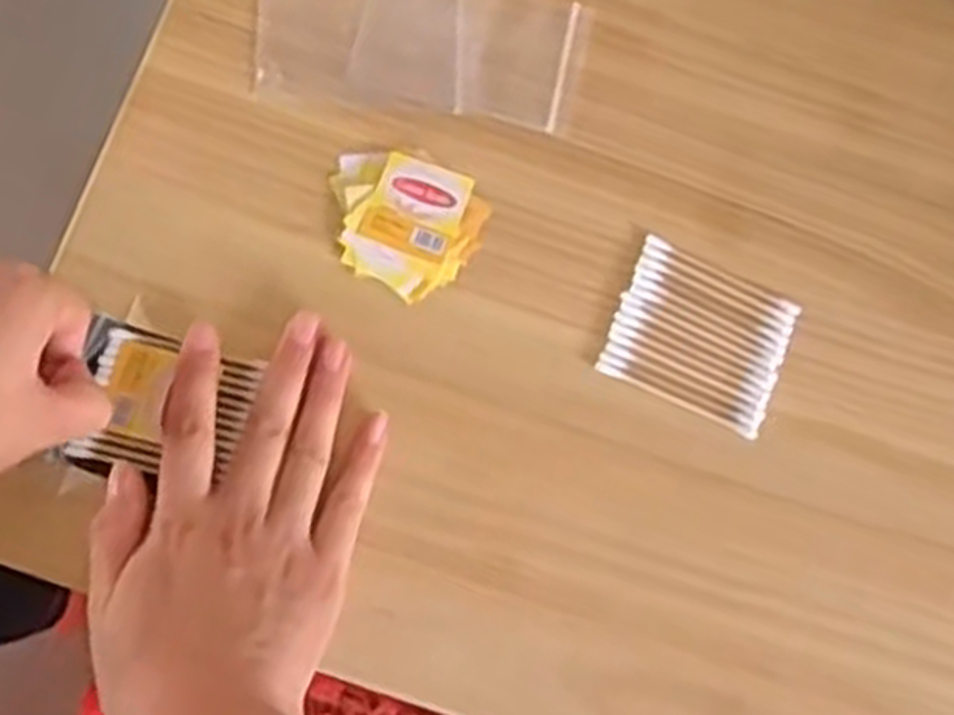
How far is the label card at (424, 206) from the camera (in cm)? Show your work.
Edge pixels: (365, 195), (476, 237)
Physical size: about 5.2 cm
Apparent size = sqrt((476 - 365)^2 + (237 - 195)^2) = 119 px
Focal length: about 1210 px
Depth = focal length * physical size / apparent size = 1210 * 5.2 / 119 = 52.9 cm
